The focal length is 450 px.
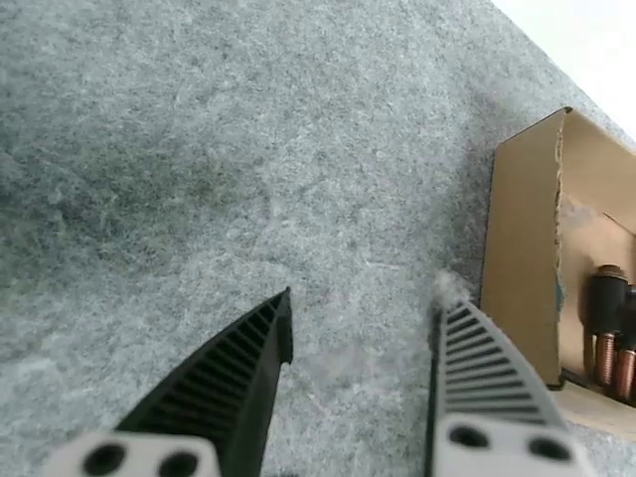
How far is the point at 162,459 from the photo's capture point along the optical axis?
0.232 ft

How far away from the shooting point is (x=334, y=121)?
0.24 m

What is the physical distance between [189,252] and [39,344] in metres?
0.06

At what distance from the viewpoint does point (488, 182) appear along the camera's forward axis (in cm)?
28.4

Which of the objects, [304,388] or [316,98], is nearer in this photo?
[304,388]

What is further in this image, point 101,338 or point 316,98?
point 316,98

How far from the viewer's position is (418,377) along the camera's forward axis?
21.5cm

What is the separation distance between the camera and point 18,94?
170 millimetres

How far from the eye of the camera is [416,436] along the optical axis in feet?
0.67

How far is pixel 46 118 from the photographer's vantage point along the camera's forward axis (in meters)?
0.17

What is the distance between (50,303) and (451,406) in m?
0.14

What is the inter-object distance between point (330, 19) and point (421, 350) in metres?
0.19

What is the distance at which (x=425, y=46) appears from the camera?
29.8cm

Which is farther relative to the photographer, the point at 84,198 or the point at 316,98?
the point at 316,98

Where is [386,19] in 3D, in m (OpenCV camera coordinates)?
(0.043, -0.139, 0.288)

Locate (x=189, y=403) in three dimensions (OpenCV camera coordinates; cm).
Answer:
(-2.5, 3.3, 8.8)

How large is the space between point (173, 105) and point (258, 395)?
14.6cm

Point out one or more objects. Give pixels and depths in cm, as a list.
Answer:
- box (527, 248): 23.2 cm
